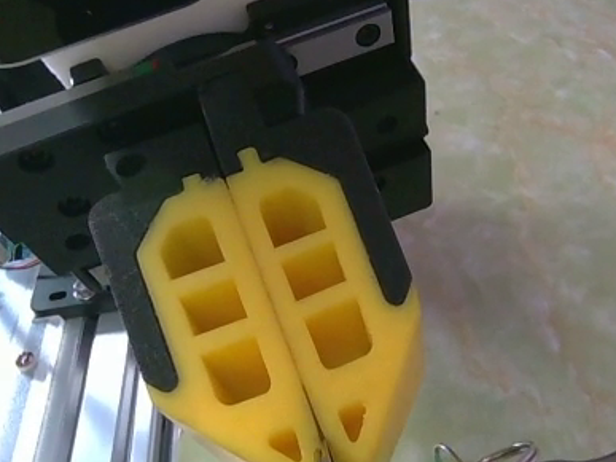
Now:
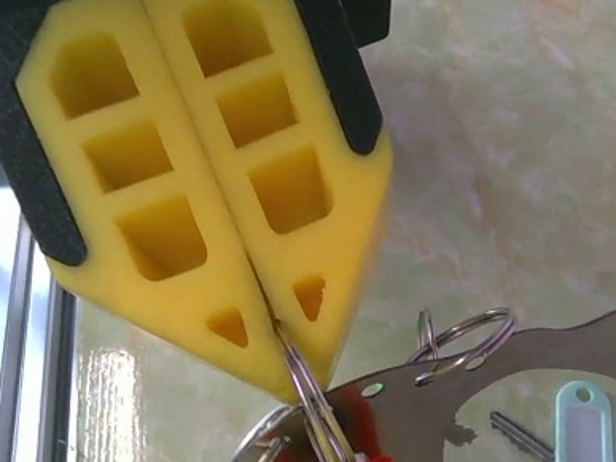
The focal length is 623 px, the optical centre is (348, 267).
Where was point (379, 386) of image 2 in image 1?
moved
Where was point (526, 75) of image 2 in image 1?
[593, 212]
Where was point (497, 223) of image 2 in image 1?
[576, 358]
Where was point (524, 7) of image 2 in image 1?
[586, 148]
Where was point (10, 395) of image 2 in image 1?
out of view
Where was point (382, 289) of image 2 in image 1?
[465, 426]
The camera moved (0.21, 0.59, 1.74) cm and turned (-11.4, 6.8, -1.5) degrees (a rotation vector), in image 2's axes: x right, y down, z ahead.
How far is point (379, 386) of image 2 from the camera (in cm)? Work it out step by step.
Same point in image 1: it moved, so can't triangulate
Depth by eye: about 11.5 cm
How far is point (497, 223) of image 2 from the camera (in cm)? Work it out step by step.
Same point in image 1: (576, 358)
Lens distortion: small
Corrected for the turn = (576, 358) rotated by (11.4, -6.8, 1.5) degrees = (493, 237)
Parallax in y = 237 - 223 = 14 px
Pixels from centre = 237 - 267 = -30 px
Depth = (focal length * move down - pixels from centre * move ahead) / parallax = (623 * 0.59 - (-30) * 1.74) / 14 = (367.57 - (-52.2)) / 14 = 419.77 / 14 = 30.0 cm
